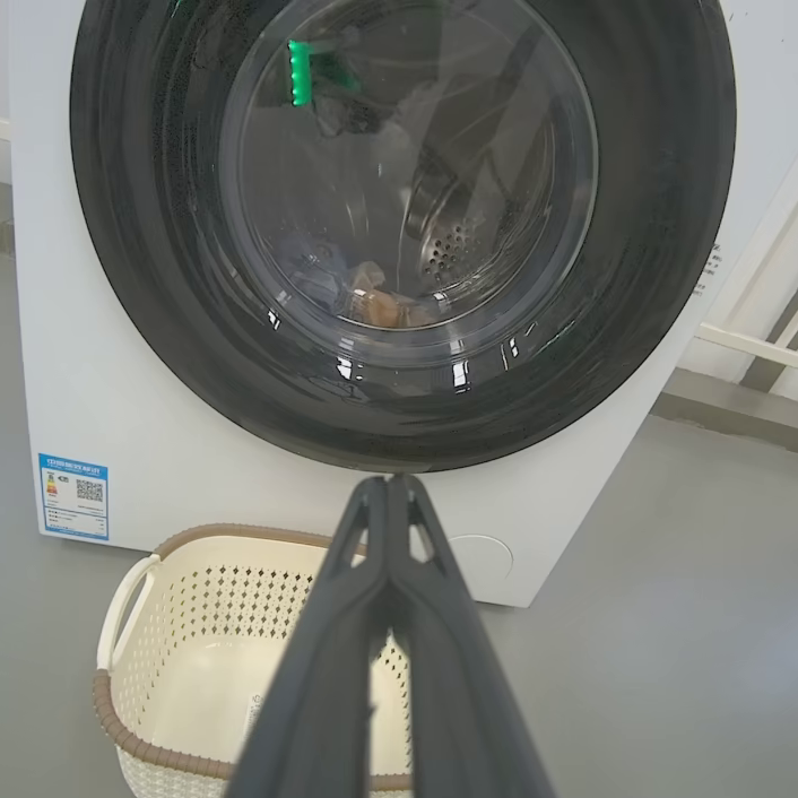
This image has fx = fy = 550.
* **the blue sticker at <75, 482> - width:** 6.4 centimetres.
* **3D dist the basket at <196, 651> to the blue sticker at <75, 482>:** 19.9 centimetres.
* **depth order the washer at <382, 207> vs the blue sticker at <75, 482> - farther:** The blue sticker.
